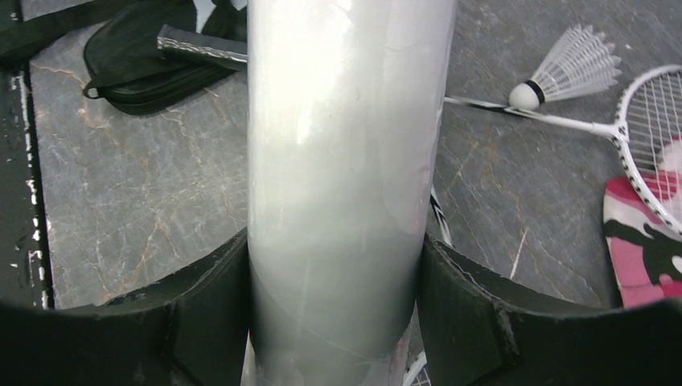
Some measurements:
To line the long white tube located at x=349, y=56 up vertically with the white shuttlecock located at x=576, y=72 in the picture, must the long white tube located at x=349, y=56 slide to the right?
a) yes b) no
a
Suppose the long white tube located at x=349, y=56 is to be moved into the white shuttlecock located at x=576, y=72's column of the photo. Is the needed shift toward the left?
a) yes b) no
b
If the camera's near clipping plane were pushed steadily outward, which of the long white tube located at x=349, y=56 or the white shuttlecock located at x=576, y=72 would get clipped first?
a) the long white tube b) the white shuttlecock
a
